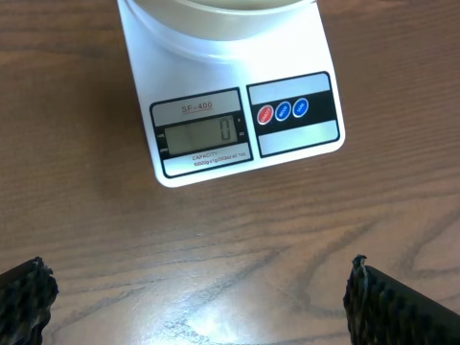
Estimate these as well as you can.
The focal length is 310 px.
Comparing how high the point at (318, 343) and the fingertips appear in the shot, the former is lower.
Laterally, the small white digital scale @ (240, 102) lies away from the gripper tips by 3 centimeters to the right.
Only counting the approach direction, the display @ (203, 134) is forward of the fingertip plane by 14 centimeters.
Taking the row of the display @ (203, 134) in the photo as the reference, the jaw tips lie below it.
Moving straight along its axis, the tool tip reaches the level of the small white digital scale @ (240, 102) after 16 centimeters.
